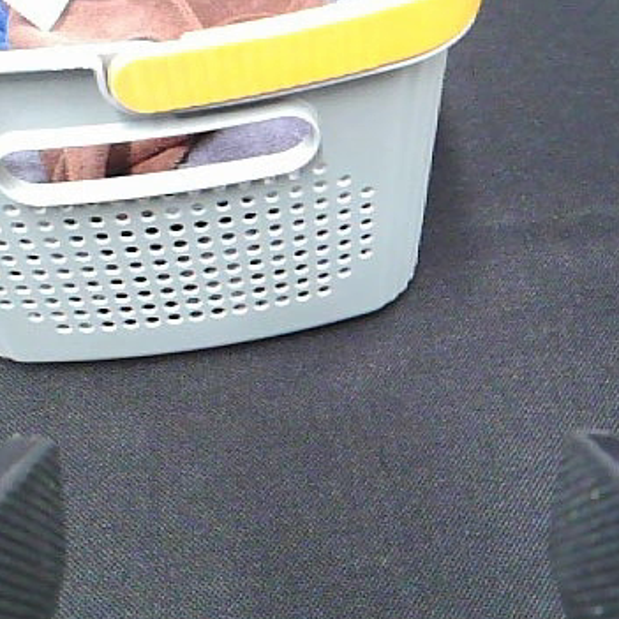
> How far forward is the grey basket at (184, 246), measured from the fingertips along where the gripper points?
25.0 cm
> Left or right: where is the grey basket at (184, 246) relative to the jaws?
left
